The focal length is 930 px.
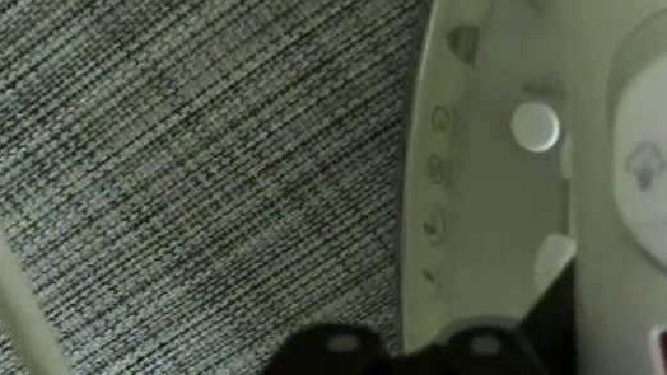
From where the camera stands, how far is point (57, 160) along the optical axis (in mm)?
264

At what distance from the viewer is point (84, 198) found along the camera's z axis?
26.7 centimetres

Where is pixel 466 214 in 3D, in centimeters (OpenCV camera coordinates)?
(3.0, 0.6, 21.0)

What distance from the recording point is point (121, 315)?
0.28m

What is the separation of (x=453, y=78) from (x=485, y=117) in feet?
0.04

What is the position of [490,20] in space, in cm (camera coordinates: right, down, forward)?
(3.3, -3.5, 19.4)

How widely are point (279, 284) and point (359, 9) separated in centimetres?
8.0

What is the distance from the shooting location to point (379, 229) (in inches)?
9.97

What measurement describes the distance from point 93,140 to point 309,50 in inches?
2.52

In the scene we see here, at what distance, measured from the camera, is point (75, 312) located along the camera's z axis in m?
0.28

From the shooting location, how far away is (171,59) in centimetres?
24.8

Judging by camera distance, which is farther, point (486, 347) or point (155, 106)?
point (155, 106)

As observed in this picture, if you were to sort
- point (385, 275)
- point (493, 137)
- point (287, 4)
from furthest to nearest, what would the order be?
point (385, 275) → point (287, 4) → point (493, 137)

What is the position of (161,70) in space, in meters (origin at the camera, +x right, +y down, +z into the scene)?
(-0.043, -0.030, 0.249)

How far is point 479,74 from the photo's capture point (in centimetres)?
19.9

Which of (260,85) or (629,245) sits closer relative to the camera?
(629,245)

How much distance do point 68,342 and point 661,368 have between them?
0.668 ft

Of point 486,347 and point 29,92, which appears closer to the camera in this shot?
point 486,347

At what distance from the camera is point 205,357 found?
0.910 ft

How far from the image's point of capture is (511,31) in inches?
7.54

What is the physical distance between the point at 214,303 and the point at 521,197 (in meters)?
0.10

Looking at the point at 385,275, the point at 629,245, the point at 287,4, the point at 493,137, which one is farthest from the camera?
the point at 385,275

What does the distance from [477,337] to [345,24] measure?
131 mm
